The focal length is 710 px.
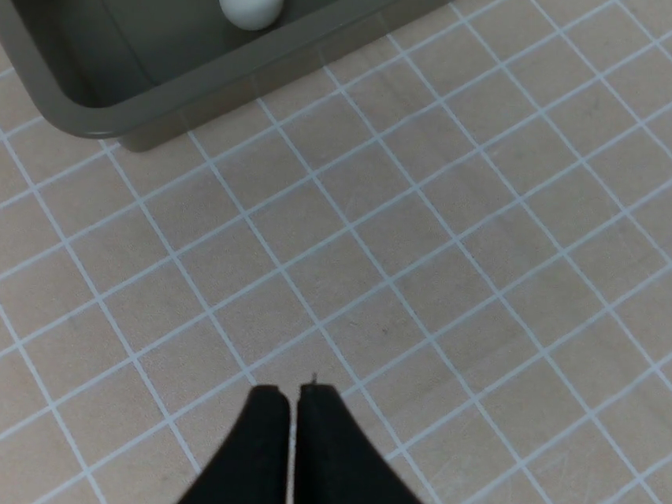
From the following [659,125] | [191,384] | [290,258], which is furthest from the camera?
[659,125]

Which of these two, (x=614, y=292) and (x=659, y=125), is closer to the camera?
(x=614, y=292)

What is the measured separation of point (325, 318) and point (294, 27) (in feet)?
0.51

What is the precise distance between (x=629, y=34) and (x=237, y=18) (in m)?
0.26

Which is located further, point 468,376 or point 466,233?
point 466,233

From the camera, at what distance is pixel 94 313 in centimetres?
38.6

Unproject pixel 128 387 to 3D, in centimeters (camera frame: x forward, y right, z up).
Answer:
(37.5, -11.2, -7.3)

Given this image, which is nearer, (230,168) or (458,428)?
(458,428)

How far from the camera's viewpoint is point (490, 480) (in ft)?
1.25

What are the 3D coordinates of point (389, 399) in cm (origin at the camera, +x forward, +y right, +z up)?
(39.0, 2.9, -8.1)

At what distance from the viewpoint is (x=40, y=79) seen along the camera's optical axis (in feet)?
1.08

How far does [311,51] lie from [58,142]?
0.16m

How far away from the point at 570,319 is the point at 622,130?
131 mm

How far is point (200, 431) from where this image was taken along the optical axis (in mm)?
372

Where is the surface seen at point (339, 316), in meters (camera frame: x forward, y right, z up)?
(0.402, 0.002, -0.036)

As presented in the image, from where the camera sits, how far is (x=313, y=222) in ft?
1.37

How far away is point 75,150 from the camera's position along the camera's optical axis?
0.42 metres

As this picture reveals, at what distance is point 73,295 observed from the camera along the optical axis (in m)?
0.39

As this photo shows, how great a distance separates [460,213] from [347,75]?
0.11 m

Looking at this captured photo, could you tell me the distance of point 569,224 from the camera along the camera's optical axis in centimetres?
43.6

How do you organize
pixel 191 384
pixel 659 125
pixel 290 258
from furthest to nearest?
pixel 659 125
pixel 290 258
pixel 191 384

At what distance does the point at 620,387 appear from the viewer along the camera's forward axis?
0.41m

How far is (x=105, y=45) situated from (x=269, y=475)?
41.2 cm
